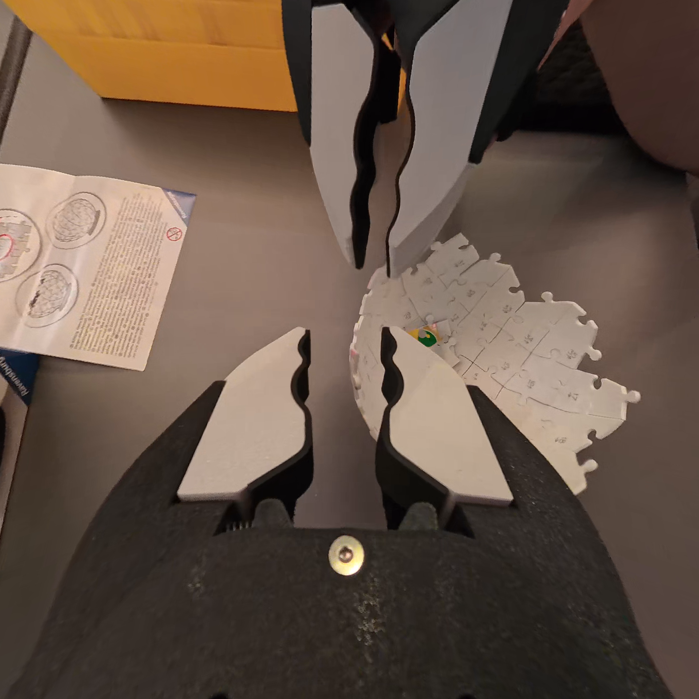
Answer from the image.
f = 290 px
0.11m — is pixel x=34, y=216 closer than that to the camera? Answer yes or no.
No
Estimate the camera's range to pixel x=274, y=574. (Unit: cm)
The camera is 5cm from pixel x=274, y=574.
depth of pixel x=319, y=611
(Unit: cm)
Depth: 4cm.
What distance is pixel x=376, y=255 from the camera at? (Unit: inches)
9in from the camera.
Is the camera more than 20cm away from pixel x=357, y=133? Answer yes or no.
No
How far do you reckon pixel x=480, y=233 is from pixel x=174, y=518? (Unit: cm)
Best guess: 26cm.
